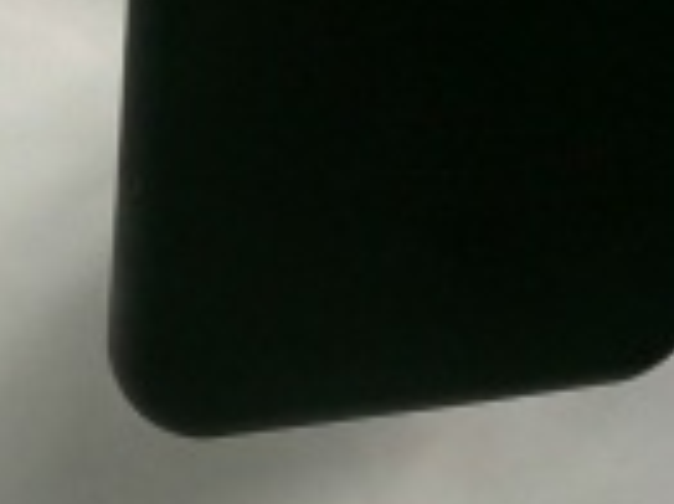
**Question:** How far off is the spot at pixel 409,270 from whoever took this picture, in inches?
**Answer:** Its depth is about 4.9 inches.

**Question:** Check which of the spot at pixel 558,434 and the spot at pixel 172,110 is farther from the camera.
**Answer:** The spot at pixel 558,434, I'd say.

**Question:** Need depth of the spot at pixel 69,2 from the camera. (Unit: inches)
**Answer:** About 12.7 inches from the camera.

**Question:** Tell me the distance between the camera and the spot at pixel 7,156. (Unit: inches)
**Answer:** 10.7 inches from the camera.

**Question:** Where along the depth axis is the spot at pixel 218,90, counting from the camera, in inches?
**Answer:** Roughly 4.2 inches.

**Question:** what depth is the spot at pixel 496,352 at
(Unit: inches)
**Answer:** Estimated at 5.4 inches.

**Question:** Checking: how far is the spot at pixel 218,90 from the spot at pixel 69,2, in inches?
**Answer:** 9.3 inches or so.

